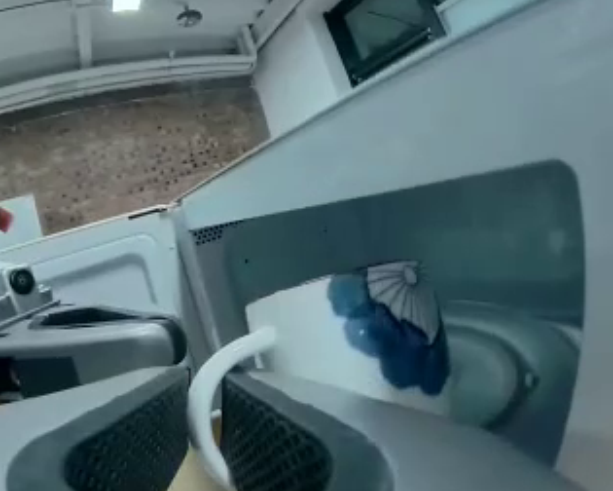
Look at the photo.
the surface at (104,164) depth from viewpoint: 228 cm
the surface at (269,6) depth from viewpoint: 249 cm
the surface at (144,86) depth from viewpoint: 249 cm
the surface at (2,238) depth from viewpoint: 134 cm
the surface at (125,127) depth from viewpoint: 239 cm
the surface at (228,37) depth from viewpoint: 283 cm
